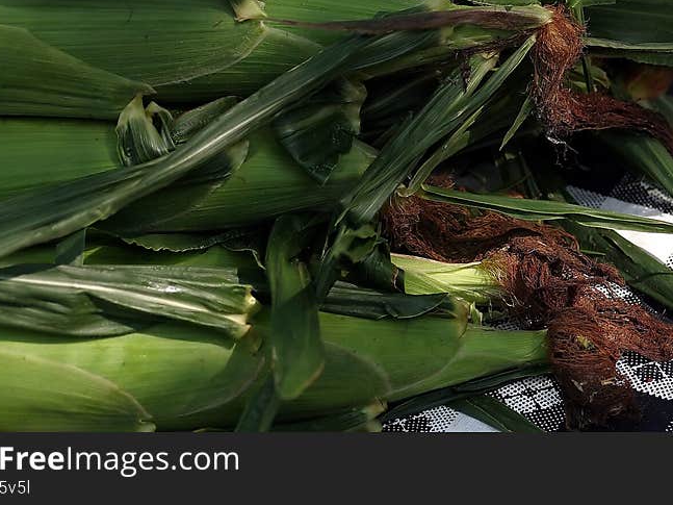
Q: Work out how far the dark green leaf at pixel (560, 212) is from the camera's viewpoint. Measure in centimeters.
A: 63.7 centimeters
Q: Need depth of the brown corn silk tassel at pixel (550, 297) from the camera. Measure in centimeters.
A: 63.8 centimeters
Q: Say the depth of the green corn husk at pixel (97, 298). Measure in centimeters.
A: 56.1 centimeters
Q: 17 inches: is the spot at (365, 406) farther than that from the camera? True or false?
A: true
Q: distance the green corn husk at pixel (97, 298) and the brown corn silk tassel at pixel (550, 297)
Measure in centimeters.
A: 20.0 centimeters
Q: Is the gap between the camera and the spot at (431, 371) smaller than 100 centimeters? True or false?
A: true
